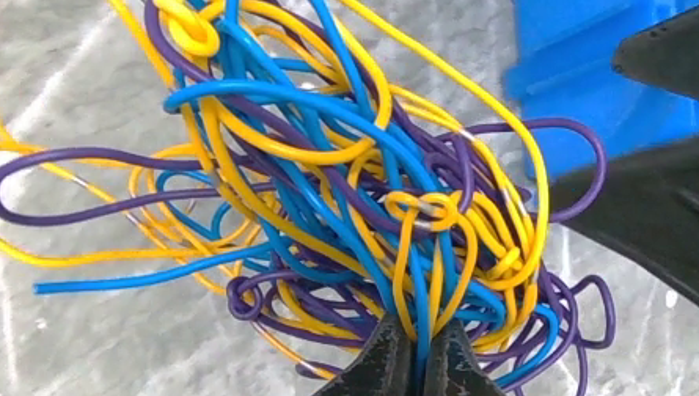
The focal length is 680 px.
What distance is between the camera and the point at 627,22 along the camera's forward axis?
0.260 m

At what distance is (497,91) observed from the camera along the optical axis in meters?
0.349

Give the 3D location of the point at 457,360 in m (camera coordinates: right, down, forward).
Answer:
(0.018, 0.026, 0.107)

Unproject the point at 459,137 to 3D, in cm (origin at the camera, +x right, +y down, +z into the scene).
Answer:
(2.2, -1.2, 13.5)

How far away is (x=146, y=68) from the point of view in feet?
0.964

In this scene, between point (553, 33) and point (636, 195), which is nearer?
point (636, 195)

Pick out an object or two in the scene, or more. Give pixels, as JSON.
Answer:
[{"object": "cables", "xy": [343, 178]}]

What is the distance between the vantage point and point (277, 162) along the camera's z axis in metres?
0.131

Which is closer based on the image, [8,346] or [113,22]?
[8,346]

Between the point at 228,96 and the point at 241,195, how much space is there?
0.067 feet

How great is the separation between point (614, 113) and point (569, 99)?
0.104 ft

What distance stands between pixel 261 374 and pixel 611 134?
182 mm

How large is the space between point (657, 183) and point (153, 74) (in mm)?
213

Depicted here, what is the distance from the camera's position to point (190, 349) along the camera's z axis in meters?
0.289

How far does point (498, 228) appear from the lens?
132 millimetres

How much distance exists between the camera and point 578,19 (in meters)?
0.295

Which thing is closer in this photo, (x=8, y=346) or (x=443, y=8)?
(x=8, y=346)

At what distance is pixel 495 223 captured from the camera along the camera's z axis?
0.133m
